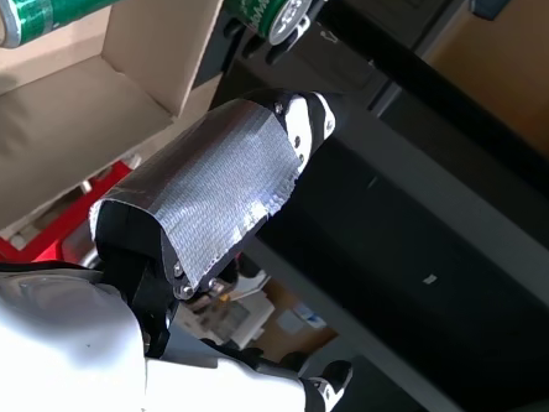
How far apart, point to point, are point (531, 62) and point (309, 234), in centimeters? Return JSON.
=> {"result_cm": 126.9}
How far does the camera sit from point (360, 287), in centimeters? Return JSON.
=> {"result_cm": 259.9}
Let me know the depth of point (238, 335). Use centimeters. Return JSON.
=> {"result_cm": 332.3}
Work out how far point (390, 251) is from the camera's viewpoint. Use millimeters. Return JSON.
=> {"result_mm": 2383}
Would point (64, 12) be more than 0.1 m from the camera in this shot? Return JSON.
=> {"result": true}
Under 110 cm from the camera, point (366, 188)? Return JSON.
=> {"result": false}
